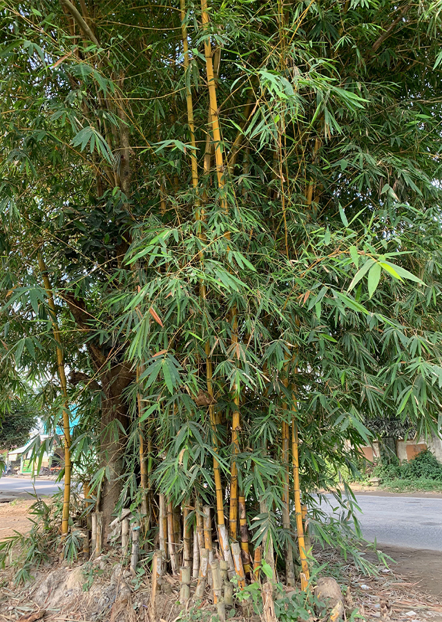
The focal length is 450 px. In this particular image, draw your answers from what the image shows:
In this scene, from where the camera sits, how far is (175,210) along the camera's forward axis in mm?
2189

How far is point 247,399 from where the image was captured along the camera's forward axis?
230 centimetres

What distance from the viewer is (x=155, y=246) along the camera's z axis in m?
1.78

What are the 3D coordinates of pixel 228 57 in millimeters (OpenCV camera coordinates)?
(40, -1406, 2488)

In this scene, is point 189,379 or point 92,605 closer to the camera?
point 189,379

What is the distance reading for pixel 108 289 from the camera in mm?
2596

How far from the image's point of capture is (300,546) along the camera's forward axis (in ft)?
6.81

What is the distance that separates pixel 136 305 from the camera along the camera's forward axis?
1.71 meters

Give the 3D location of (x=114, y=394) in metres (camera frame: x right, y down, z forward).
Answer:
(-0.64, 0.51, 2.73)

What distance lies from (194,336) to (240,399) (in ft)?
1.51

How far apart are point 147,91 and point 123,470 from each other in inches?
84.6

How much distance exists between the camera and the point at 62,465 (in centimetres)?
277

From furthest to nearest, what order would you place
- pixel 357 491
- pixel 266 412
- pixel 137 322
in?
1. pixel 357 491
2. pixel 266 412
3. pixel 137 322

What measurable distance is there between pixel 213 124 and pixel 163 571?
7.16ft

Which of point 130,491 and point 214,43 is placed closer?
point 214,43

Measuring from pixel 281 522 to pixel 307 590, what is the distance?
33 cm

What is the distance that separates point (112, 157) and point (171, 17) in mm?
999

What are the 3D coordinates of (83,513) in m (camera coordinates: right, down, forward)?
(-0.82, 1.20, 2.68)

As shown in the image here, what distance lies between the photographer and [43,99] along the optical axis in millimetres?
2100

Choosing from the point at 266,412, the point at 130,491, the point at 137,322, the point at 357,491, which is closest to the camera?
the point at 137,322

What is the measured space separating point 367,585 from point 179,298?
217 cm

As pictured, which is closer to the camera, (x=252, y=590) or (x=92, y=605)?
(x=252, y=590)

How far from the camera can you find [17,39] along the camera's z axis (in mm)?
2102
